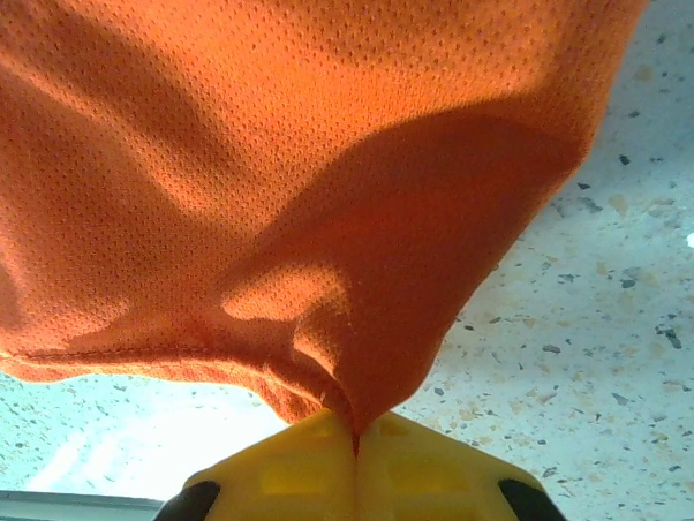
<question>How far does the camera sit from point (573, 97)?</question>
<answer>About 0.068 meters.</answer>
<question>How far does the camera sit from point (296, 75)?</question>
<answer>About 0.076 meters.</answer>
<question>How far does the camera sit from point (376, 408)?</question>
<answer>About 0.092 meters.</answer>
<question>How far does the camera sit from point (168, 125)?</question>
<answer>About 0.085 meters.</answer>
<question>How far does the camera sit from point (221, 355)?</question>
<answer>About 0.105 meters.</answer>
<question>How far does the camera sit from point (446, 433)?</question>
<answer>About 0.113 meters.</answer>
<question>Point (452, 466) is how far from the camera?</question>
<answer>About 0.068 meters.</answer>
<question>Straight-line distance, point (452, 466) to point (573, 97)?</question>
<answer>About 0.059 meters.</answer>
